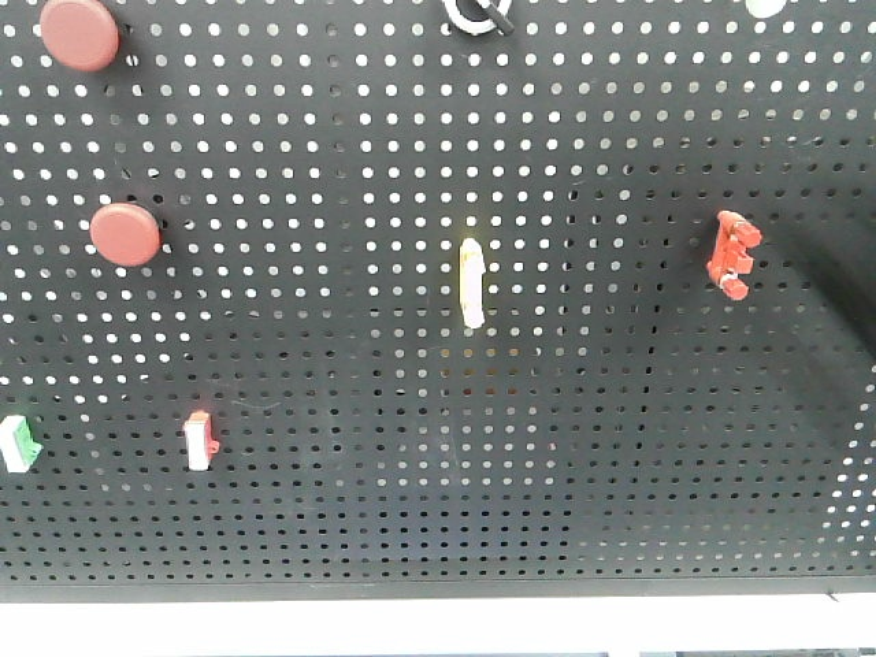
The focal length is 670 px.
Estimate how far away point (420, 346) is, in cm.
46.1
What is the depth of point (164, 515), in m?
0.52
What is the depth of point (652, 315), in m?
0.45
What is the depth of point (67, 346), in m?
0.45
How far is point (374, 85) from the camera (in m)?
0.38
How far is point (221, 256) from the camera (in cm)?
42.6
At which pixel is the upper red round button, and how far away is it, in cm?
(82, 36), 34.8 cm
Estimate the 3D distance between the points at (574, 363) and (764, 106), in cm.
19.6
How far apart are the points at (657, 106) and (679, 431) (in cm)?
23.5
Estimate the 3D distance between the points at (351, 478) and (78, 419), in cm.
19.8
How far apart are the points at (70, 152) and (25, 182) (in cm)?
3.7
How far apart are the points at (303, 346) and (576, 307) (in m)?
0.19
